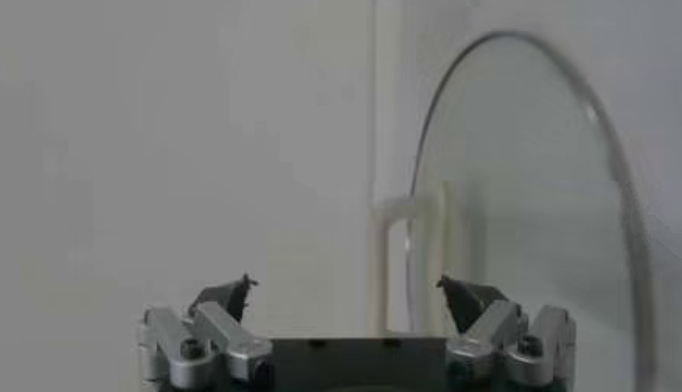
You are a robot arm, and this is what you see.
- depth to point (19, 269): 59.2 centimetres
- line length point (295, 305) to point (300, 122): 23.7 centimetres
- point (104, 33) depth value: 59.9 centimetres
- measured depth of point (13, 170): 58.4 centimetres
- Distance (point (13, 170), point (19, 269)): 11.8 centimetres
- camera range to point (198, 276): 64.0 centimetres
